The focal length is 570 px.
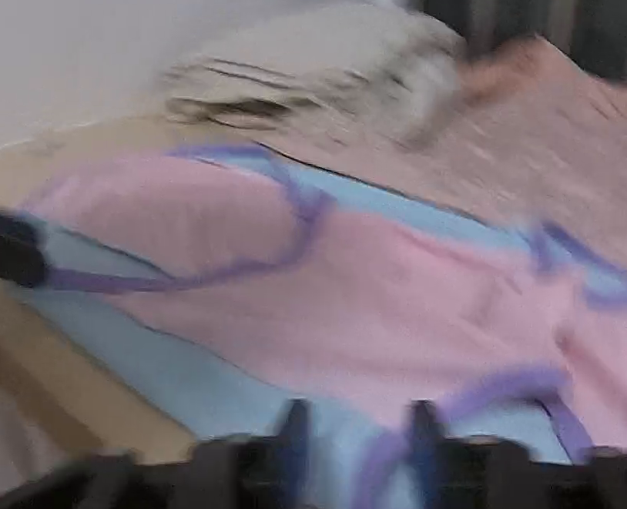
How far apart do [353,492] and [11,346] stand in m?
0.181

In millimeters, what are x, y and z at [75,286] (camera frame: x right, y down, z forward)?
(-136, 17, 308)

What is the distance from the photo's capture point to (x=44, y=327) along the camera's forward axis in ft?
0.887

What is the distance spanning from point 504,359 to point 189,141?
42.6 centimetres

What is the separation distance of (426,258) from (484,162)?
0.677ft

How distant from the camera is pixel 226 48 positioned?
0.656 m

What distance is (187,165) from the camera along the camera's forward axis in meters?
0.506

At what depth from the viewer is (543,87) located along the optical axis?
786 mm

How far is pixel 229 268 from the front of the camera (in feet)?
1.085

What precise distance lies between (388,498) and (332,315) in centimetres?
11.6

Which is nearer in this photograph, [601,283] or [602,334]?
[602,334]

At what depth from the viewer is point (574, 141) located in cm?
63.7

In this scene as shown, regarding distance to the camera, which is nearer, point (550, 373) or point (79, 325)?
point (550, 373)

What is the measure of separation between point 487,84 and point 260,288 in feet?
2.094

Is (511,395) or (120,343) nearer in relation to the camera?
(511,395)

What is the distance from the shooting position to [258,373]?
0.244 m

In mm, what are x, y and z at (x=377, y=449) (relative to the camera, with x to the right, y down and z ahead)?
(23, 72, 202)

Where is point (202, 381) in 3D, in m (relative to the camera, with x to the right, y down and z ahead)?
(-0.048, 0.054, 0.239)

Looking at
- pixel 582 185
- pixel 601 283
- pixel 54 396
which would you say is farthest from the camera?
pixel 582 185

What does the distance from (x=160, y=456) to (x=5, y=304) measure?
15.3 centimetres

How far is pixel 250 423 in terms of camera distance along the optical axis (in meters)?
0.216

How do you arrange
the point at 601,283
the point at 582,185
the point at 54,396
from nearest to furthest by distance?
the point at 54,396 → the point at 601,283 → the point at 582,185

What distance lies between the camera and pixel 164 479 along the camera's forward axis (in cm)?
8.5
